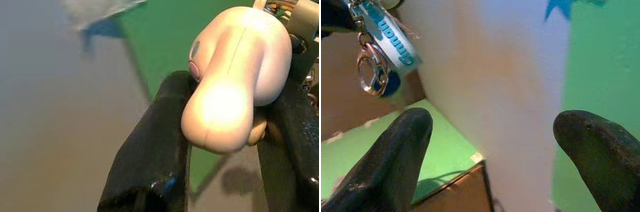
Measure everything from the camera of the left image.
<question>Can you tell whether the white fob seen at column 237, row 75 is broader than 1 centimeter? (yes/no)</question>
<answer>yes</answer>
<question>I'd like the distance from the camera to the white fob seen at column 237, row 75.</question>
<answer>7 centimeters</answer>
